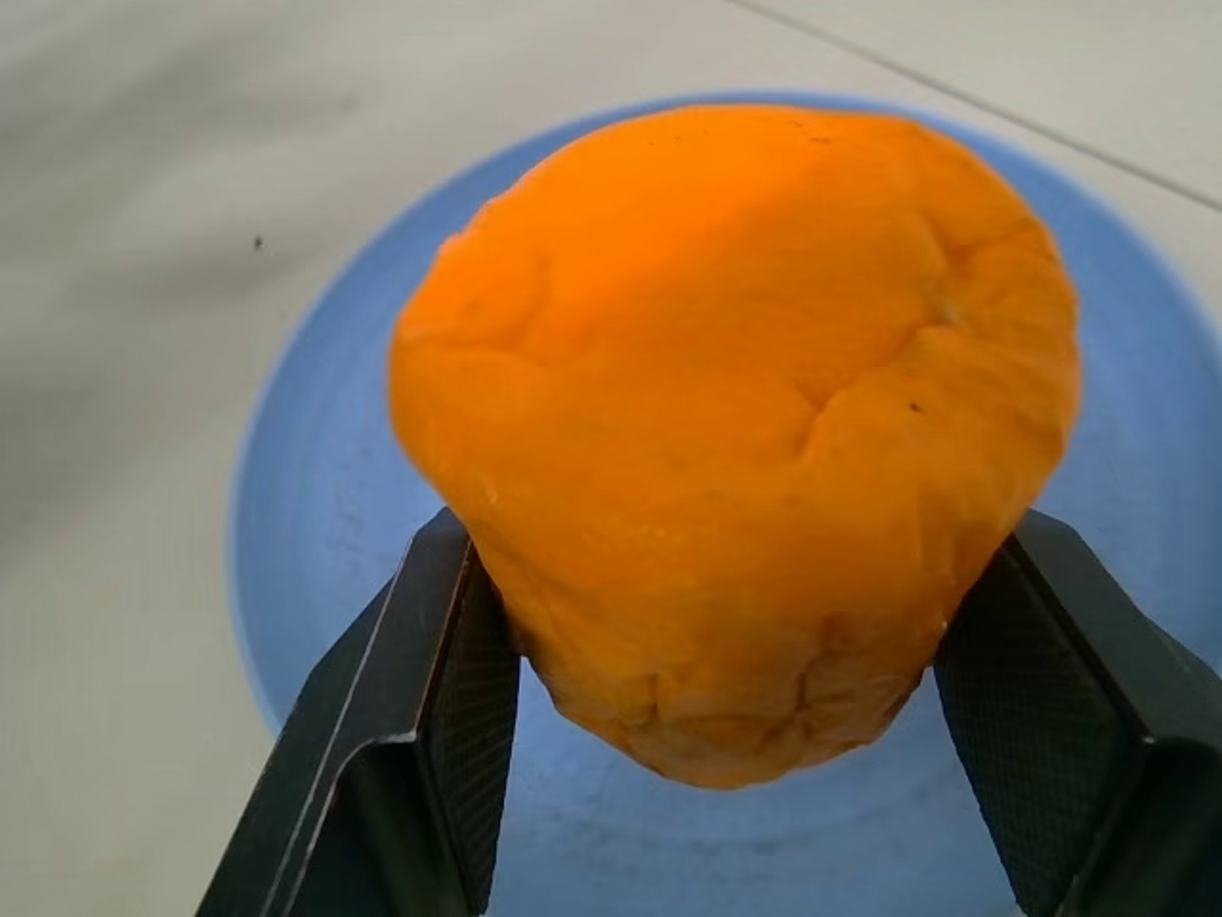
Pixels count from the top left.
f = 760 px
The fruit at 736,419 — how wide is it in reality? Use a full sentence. The span of the fruit at 736,419 from edge to edge is 57 millimeters.
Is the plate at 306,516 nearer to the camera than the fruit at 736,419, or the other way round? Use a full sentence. Checking the fruit at 736,419 against the plate at 306,516, the one with less depth is the fruit.
